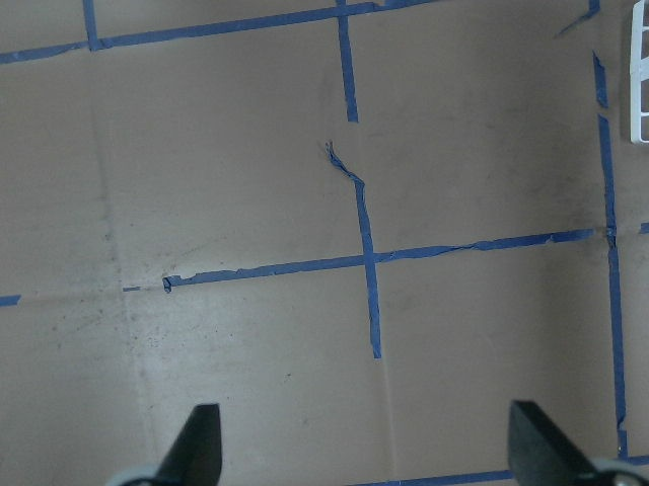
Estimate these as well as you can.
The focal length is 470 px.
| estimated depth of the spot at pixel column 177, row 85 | 455 mm |
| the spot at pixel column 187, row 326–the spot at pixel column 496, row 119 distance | 368 mm |
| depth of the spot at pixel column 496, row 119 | 451 mm |
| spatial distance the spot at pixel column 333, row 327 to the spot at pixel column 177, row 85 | 283 mm |
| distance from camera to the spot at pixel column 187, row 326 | 476 mm |
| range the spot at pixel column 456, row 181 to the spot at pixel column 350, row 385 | 231 mm |
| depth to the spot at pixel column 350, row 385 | 478 mm |
